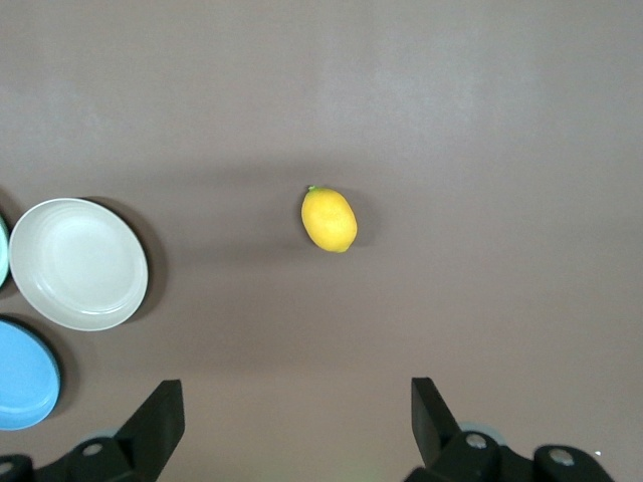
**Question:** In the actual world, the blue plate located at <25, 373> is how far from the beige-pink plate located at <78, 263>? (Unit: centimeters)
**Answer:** That's roughly 20.8 cm.

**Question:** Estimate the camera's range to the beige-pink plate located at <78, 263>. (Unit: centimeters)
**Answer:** 55.2 cm.

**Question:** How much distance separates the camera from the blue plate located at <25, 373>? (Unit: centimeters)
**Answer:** It's about 59.4 cm away.

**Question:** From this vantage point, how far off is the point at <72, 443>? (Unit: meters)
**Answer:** Roughly 0.645 m.

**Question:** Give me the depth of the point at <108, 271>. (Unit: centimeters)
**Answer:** Approximately 55.1 cm.

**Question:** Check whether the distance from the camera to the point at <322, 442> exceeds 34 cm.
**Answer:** Yes

